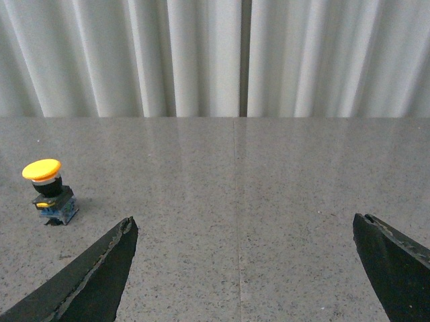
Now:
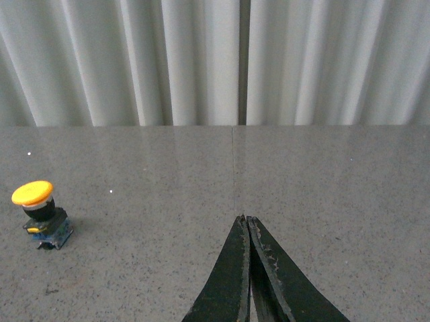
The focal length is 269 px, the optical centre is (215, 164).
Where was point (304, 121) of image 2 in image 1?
[303, 113]
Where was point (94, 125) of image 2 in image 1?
[100, 116]
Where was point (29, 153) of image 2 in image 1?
[38, 141]
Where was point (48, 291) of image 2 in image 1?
[61, 256]
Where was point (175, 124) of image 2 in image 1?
[178, 115]
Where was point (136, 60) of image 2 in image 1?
[142, 53]
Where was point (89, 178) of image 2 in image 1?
[97, 162]
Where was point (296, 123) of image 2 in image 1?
[295, 115]
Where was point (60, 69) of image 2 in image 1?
[68, 62]
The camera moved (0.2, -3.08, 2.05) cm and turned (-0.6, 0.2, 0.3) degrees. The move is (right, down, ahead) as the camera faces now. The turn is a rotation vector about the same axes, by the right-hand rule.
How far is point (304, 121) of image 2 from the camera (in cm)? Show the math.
In image 1: (303, 113)
Lens distortion: small
With the camera's turn undone = (303, 113) rotated by (0.6, -0.2, -0.3) degrees = (302, 110)
Shift in y = 110 − 121 = -11 px
Pixels from centre = 110 − 164 = -54 px
Depth = (focal length × move down − pixels from centre × move ahead) ÷ shift = (269 × (-3.08) − (-54) × 2.05) ÷ (-11) = (-828.52 − (-110.7)) ÷ (-11) = -717.82 ÷ (-11) = 65.3 cm
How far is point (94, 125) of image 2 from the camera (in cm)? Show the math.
In image 1: (100, 116)
Lens distortion: small
With the camera's turn undone = (100, 116) rotated by (0.6, -0.2, -0.3) degrees = (98, 114)
Shift in y = 114 − 125 = -11 px
Pixels from centre = 114 − 164 = -50 px
Depth = (focal length × move down − pixels from centre × move ahead) ÷ shift = (269 × (-3.08) − (-50) × 2.05) ÷ (-11) = (-828.52 − (-102.5)) ÷ (-11) = -726.02 ÷ (-11) = 66.0 cm
